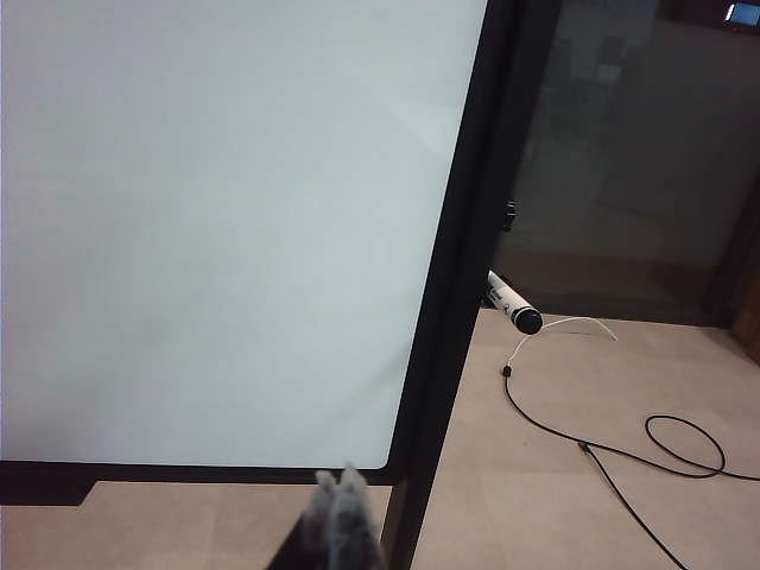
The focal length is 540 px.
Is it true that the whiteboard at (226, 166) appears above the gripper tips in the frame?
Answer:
yes
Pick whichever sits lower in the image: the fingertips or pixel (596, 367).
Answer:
the fingertips
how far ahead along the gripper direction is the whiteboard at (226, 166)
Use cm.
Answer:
approx. 24.8 cm
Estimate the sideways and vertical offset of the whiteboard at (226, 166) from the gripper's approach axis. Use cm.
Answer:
left by 9.2 cm / down by 2.8 cm
